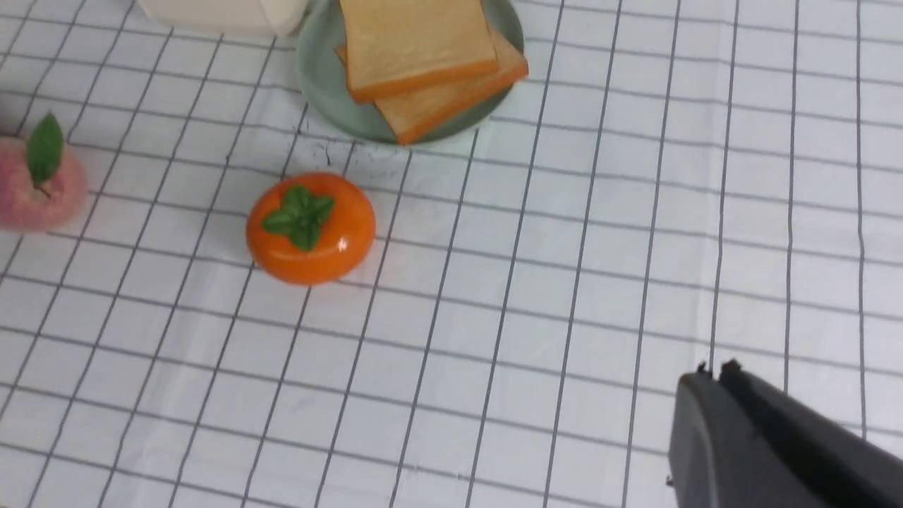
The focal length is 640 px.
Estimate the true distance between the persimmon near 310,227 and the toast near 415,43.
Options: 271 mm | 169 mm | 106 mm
169 mm
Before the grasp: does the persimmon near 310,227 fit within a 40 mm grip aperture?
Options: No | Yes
No
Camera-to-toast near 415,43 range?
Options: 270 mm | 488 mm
488 mm
